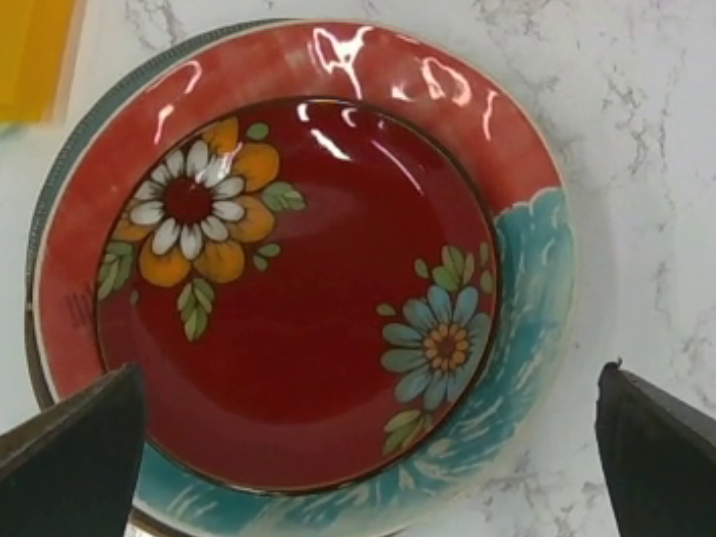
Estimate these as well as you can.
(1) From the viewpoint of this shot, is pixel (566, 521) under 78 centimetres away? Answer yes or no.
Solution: yes
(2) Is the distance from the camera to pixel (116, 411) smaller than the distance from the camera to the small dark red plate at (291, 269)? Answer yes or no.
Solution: yes
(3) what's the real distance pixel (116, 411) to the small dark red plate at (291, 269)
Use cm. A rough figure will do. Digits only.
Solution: 19
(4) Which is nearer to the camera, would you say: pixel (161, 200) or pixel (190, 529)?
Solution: pixel (190, 529)
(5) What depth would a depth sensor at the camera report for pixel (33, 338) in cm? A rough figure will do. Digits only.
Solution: 32
